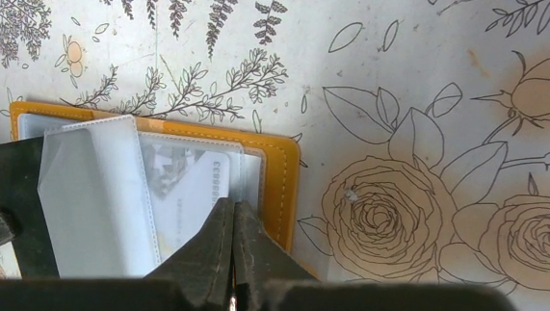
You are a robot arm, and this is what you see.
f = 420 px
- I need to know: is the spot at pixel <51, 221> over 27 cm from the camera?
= No
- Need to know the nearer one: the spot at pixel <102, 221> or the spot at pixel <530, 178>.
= spot at pixel <530, 178>
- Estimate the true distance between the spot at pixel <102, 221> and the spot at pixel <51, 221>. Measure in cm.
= 2.6
